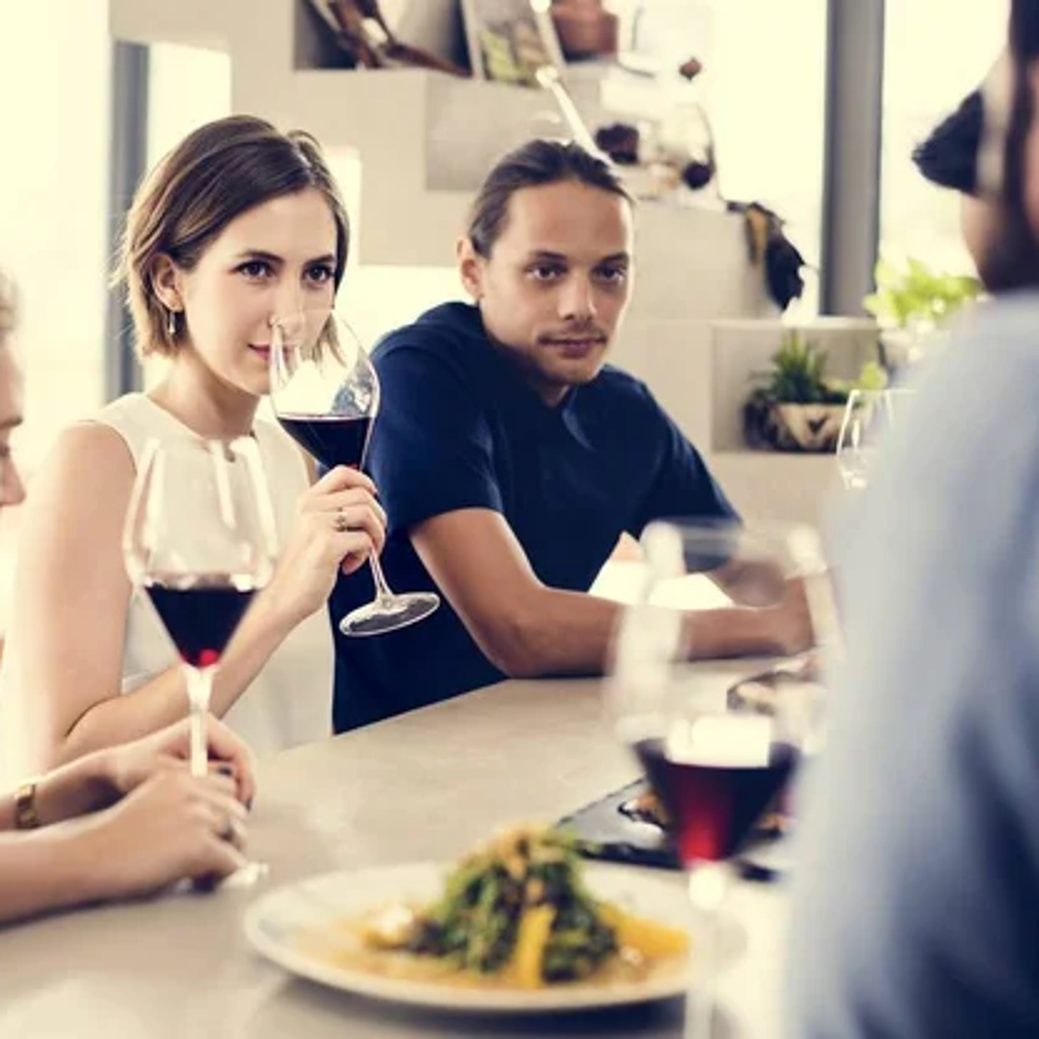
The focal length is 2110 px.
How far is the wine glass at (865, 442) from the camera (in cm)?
244.3
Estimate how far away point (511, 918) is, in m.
1.187
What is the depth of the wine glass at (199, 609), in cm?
141.0
